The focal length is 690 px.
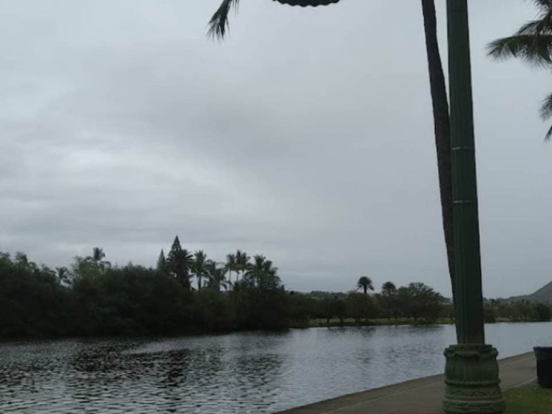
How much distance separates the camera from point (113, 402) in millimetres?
21085

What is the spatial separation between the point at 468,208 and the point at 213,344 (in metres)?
55.3

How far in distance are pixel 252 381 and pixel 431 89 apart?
695 inches

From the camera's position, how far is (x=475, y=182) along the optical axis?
17.1 ft

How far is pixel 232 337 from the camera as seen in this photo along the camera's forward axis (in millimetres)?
75872

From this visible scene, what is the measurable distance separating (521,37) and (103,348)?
4373 cm

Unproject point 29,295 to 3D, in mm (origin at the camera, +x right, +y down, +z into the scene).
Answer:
(-27041, 9736, 77068)

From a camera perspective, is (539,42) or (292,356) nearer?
(539,42)

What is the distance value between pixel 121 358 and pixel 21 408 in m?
22.1

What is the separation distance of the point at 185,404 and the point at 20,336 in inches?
2441

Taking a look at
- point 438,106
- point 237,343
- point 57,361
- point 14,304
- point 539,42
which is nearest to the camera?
point 438,106

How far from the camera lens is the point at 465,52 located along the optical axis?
529cm

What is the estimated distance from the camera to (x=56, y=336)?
79.1m

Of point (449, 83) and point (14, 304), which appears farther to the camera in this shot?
point (14, 304)

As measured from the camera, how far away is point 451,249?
10.6 m

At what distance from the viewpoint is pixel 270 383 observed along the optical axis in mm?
25637

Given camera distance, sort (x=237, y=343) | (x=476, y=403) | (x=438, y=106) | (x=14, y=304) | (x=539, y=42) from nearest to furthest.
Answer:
(x=476, y=403) < (x=438, y=106) < (x=539, y=42) < (x=237, y=343) < (x=14, y=304)

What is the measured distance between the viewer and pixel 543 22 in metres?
14.8

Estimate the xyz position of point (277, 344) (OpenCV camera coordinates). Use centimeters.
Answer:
(10, 1122, 5648)

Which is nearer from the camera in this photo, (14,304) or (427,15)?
(427,15)

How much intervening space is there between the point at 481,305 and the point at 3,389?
23829 mm

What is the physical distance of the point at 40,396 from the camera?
23.1 metres

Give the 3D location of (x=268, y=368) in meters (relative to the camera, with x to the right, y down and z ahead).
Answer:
(-0.35, 7.57, 32.51)
